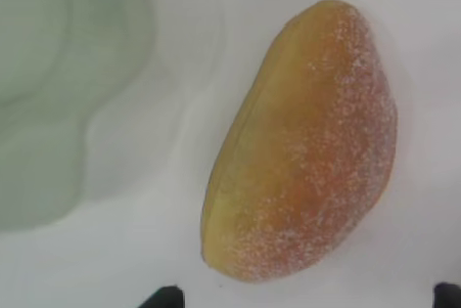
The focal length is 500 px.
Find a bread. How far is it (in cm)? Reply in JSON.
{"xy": [307, 144], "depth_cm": 17.4}
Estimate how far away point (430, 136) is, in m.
0.226
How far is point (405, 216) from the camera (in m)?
0.232
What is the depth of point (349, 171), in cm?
17.5
